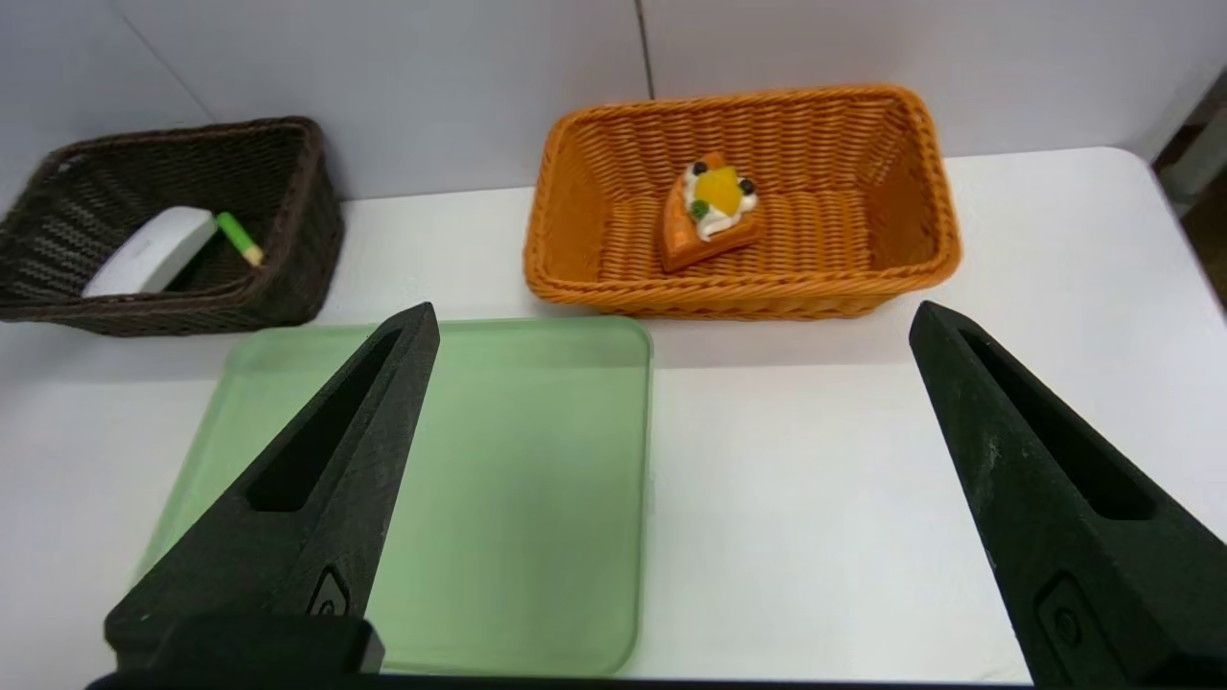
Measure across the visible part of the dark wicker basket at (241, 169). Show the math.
Actual size ~ 19.2 cm
Edges: (160, 131), (176, 334)
Size in the image = sqrt((176 - 160)**2 + (334 - 131)**2) = 204 px
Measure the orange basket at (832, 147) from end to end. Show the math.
Actual size ~ 29.4 cm
Edges: (529, 226), (948, 193)
Size in the image = sqrt((948 - 529)**2 + (226 - 193)**2) = 420 px
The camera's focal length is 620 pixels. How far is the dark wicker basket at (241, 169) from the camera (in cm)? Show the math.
Distance from the camera = focal length * actual size / size in the image = 620 * 19.2 / 204 = 58.4 cm
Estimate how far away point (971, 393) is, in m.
0.096
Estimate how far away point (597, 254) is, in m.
0.538
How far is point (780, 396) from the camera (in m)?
0.457
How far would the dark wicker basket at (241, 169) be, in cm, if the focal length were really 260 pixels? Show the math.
Distance from the camera = focal length * actual size / size in the image = 260 * 19.2 / 204 = 24.5 cm
